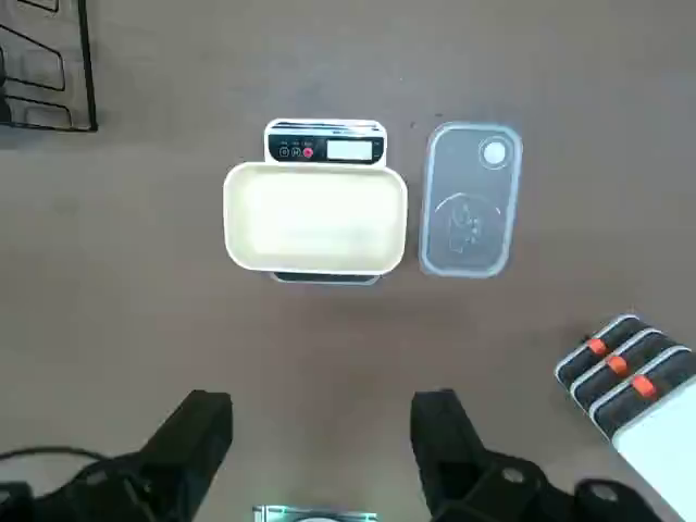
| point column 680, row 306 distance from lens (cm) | 55.2 |
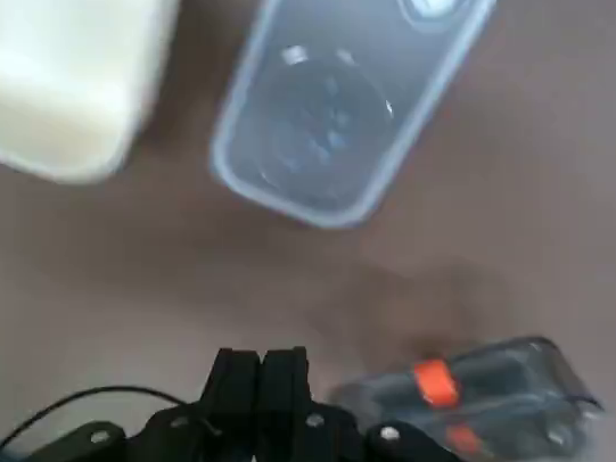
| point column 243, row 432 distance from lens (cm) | 10.9 |
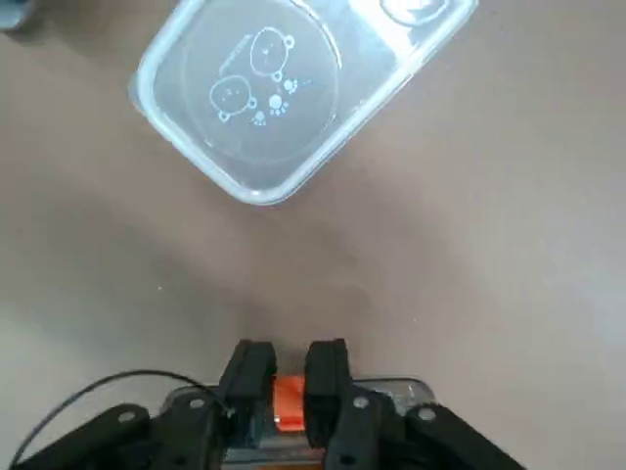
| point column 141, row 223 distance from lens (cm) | 25.5 |
